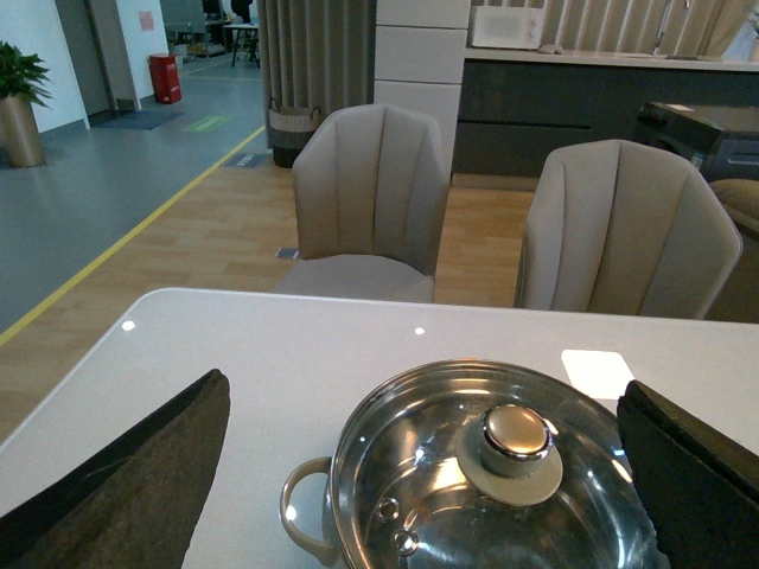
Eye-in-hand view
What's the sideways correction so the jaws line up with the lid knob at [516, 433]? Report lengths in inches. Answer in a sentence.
The lateral shift required before the jaws line up with the lid knob at [516, 433] is 3.1 in to the right.

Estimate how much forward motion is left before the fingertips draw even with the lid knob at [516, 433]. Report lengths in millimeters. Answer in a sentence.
Moving straight along its axis, the tool tip reaches the level of the lid knob at [516, 433] after 137 mm.

